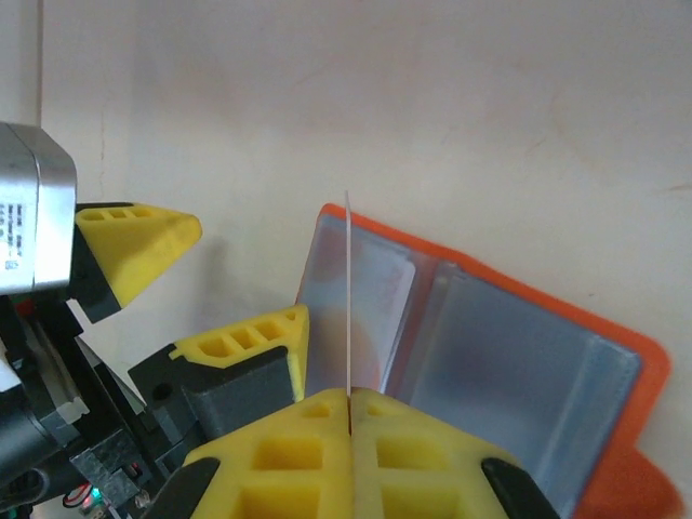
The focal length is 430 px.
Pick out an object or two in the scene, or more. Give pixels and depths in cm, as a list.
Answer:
- card holder [508,337]: 14.3 cm

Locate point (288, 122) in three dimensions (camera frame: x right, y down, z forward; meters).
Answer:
(-0.029, -0.071, 0.222)

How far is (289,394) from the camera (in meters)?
0.161

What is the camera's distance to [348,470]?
0.061m

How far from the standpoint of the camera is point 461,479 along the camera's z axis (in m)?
0.059

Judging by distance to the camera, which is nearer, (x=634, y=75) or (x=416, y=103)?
(x=634, y=75)

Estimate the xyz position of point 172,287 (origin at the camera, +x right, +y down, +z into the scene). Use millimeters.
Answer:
(-126, 20, 311)

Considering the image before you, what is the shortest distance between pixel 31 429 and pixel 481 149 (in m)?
0.185

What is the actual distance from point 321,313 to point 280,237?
5.0 cm

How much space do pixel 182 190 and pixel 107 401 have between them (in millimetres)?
180

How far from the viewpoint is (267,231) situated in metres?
0.235

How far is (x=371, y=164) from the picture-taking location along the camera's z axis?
187mm

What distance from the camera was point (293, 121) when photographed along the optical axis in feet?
0.718

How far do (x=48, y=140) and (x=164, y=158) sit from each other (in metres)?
0.191

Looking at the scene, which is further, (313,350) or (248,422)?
(313,350)

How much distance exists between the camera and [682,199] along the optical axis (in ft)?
0.383

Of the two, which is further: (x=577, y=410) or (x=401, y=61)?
(x=401, y=61)

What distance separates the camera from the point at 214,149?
0.877 ft
